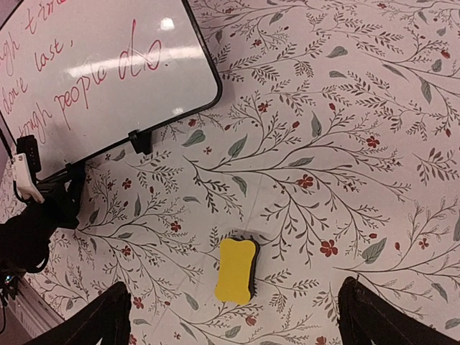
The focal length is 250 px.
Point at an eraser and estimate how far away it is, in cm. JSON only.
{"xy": [238, 254], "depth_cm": 24.0}
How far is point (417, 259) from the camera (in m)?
0.194
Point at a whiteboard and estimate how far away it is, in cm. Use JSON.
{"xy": [101, 70], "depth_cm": 26.9}
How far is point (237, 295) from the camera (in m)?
0.229
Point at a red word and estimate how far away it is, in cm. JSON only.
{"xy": [138, 61], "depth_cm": 25.9}
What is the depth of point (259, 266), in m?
0.248
